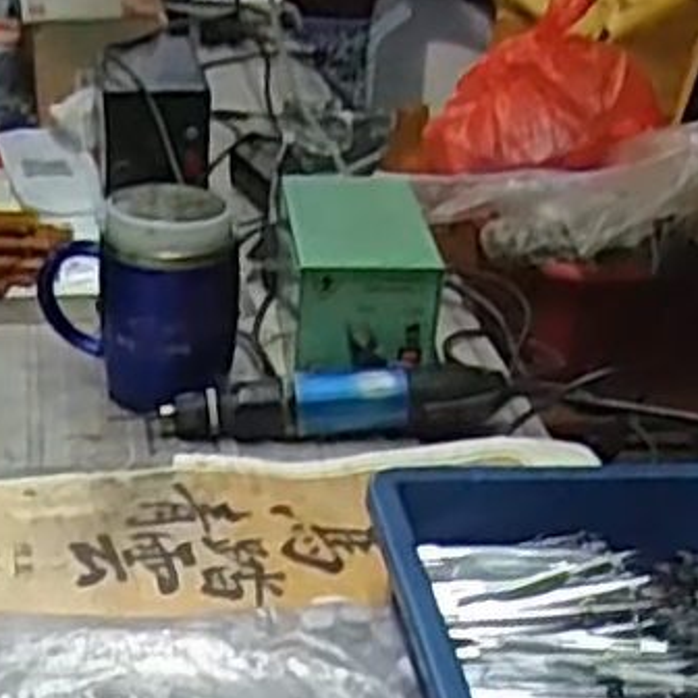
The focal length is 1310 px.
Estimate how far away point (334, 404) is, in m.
0.795
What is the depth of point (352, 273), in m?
0.828
